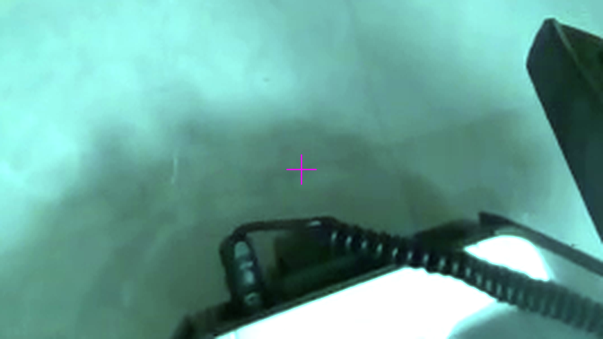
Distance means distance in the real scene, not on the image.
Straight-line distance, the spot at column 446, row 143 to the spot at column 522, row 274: 274 millimeters.
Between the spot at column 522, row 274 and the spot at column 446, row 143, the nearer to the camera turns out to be the spot at column 522, row 274.
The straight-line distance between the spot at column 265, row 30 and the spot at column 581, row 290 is 370 millimeters.
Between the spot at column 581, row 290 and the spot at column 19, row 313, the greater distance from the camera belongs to the spot at column 19, row 313.
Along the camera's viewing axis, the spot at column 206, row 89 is 727 millimeters out.
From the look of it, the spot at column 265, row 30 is 737 millimeters from the camera.
